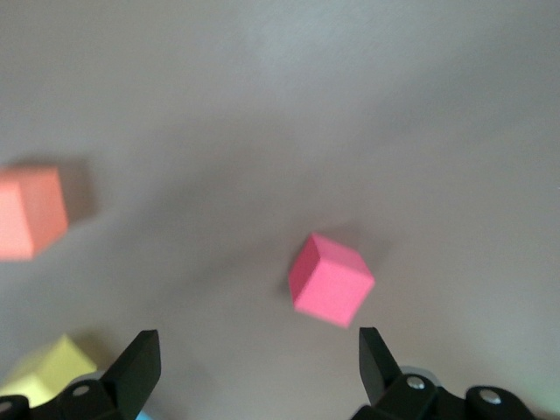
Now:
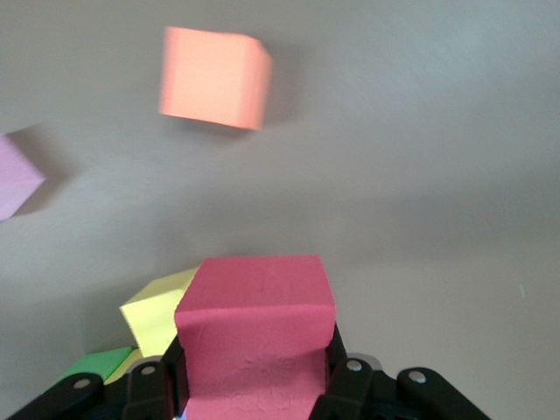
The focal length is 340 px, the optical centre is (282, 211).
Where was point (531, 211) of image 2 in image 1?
[301, 242]
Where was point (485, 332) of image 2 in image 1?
[296, 330]
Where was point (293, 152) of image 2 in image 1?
[103, 237]
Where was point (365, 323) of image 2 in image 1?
[207, 345]
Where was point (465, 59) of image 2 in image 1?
[216, 142]
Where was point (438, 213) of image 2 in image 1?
[234, 257]
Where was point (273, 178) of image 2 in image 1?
[94, 259]
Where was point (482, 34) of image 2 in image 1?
[223, 121]
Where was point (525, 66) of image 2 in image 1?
[263, 141]
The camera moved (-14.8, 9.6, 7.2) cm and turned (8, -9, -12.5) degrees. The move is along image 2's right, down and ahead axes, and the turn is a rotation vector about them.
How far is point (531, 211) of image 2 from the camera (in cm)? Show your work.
Match in image 1: (301, 242)
Lens distortion: small
Without the rotation = (301, 242) rotated by (-8, 9, 12.5) degrees = (343, 301)
Parallax in x = 343 - 531 = -188 px
Pixels from centre = 343 - 282 = 61 px
Depth = (focal length * move right - pixels from centre * move ahead) / parallax = (340 * (-14.8) - 61 * 7.2) / (-188) = (-5032 - 439.2) / (-188) = -5471.2 / (-188) = 29.1 cm
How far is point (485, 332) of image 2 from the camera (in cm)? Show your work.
Match in image 1: (296, 330)
Lens distortion: small
Without the rotation = (296, 330) rotated by (-8, 9, 12.5) degrees = (319, 394)
Parallax in x = 319 - 485 = -166 px
Pixels from centre = 319 - 282 = 37 px
Depth = (focal length * move right - pixels from centre * move ahead) / parallax = (340 * (-14.8) - 37 * 7.2) / (-166) = (-5032 - 266.4) / (-166) = -5298.4 / (-166) = 31.9 cm
